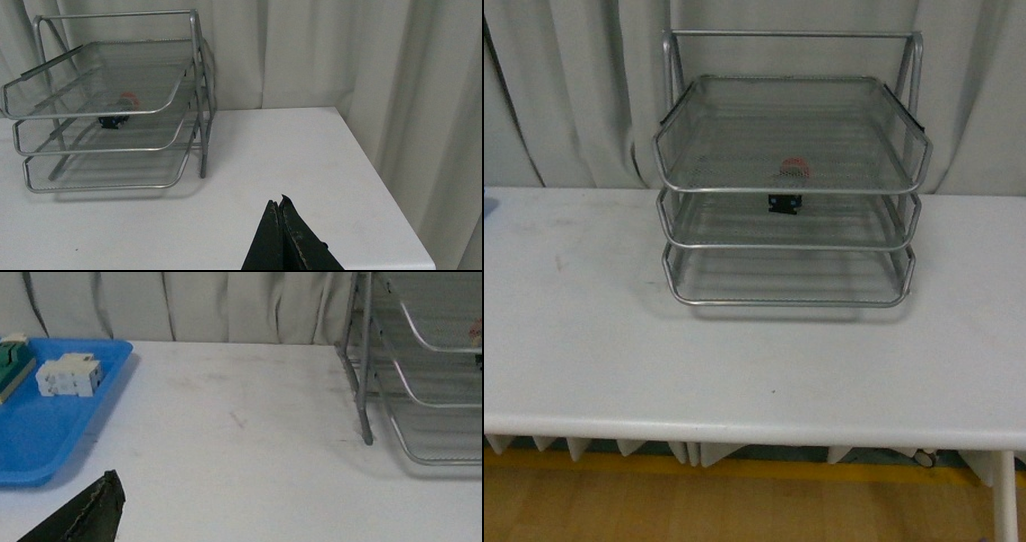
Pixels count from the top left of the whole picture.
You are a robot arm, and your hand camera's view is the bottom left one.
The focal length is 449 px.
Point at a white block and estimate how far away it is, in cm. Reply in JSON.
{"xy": [70, 376], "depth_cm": 59.1}
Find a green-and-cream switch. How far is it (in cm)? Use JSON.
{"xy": [0, 368], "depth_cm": 61.3}
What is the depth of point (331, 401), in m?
0.619
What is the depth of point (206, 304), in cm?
72.2
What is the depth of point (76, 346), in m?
0.702
